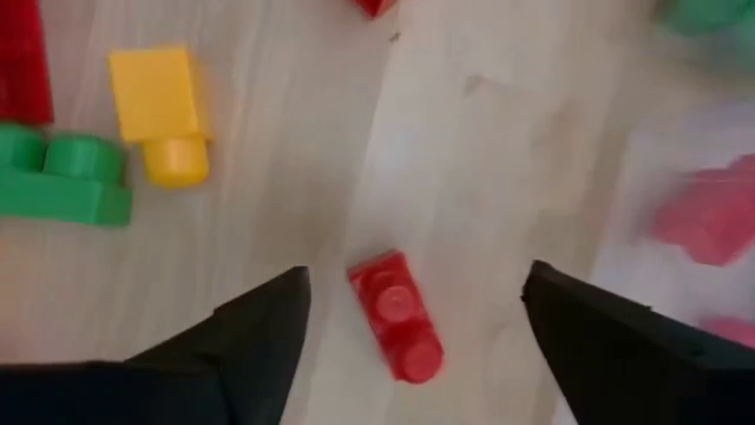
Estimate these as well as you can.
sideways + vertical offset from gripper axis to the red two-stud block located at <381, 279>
9 mm to the left, 41 mm down
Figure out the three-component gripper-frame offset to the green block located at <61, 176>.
140 mm to the left, 16 mm up, 54 mm forward
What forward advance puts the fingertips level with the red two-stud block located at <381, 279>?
70 mm
